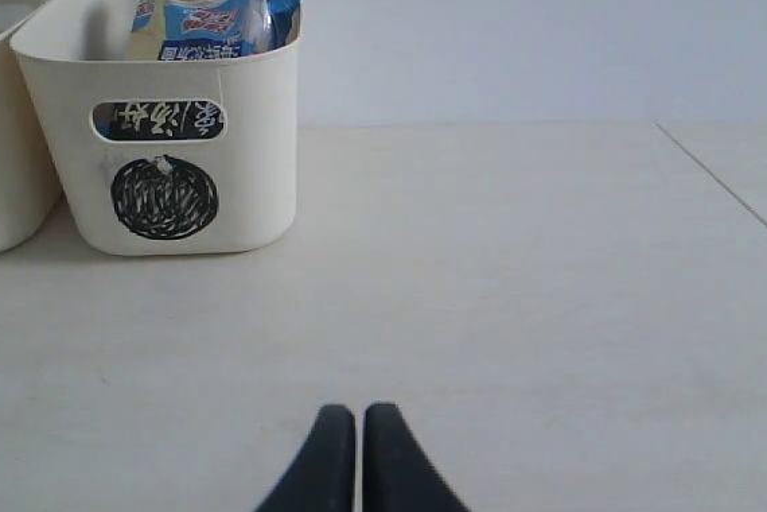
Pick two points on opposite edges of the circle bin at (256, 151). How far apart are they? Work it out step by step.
True size ~ 15.6 cm
Edge pixels: (39, 116), (296, 116)
Size in pixels = 296 - 39 = 257 px
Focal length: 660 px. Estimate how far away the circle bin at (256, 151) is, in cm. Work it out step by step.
Depth = focal length * true size / size in pixels = 660 * 15.6 / 257 = 40.1 cm
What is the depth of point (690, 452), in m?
0.33
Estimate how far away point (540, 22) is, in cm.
61.5
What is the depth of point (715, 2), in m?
0.61
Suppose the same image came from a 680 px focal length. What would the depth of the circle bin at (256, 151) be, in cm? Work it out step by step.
Depth = focal length * true size / size in pixels = 680 * 15.6 / 257 = 41.3 cm
